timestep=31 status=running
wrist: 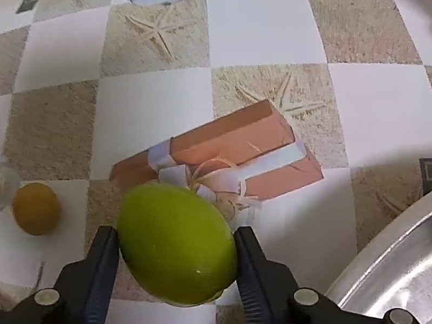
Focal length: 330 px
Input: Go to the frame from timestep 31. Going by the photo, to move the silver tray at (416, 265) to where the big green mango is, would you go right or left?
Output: left
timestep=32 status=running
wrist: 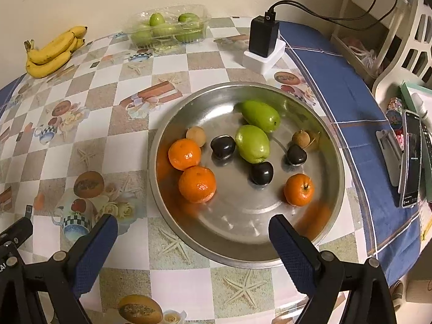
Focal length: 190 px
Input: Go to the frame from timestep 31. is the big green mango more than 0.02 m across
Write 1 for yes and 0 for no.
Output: 1
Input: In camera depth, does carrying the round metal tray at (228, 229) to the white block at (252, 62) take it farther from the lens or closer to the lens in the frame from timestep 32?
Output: farther
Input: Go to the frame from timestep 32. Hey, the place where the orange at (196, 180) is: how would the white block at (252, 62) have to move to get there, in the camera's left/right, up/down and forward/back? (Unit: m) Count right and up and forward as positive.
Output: (-0.102, -0.197, -0.100)
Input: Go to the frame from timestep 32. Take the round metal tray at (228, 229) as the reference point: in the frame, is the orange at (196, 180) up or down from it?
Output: up
